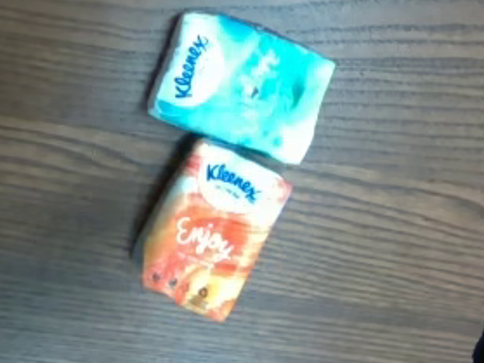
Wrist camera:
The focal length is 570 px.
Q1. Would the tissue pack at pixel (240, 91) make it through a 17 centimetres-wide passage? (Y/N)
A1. Y

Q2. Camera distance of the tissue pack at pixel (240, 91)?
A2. Looks like 25.7 centimetres.

